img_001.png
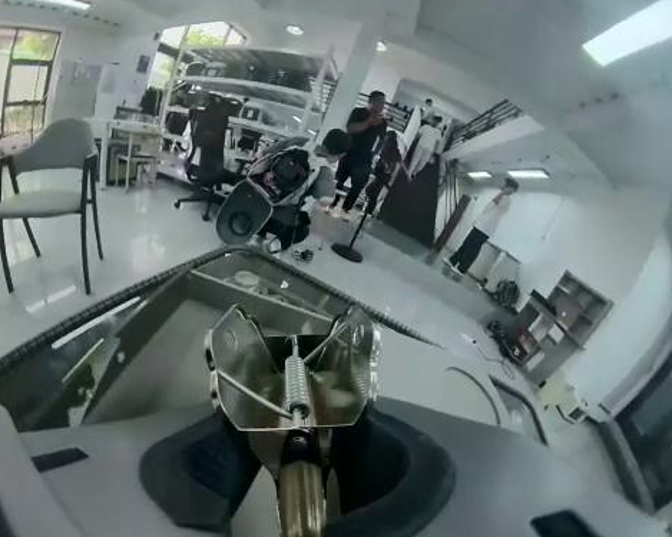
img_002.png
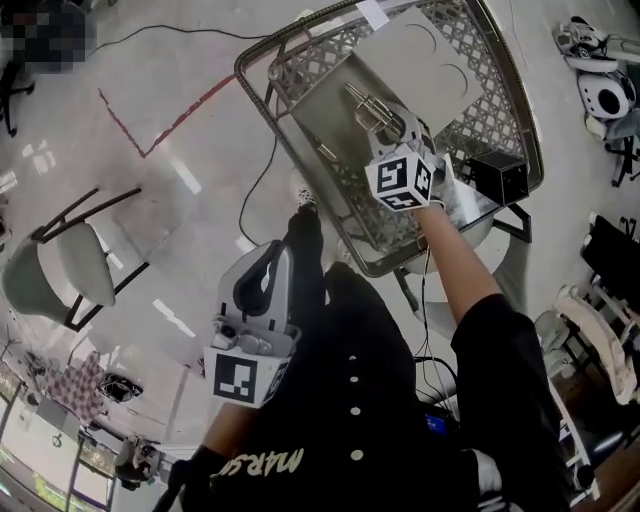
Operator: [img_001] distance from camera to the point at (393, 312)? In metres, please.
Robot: 1.86m
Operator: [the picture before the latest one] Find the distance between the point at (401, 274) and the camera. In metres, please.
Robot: 2.72m
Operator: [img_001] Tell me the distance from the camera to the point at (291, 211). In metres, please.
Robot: 1.39m
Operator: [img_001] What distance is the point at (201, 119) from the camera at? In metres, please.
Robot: 1.41m
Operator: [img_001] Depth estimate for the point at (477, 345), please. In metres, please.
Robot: 2.04m
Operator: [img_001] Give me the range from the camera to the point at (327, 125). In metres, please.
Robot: 2.19m
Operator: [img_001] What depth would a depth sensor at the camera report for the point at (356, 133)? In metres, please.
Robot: 2.21m
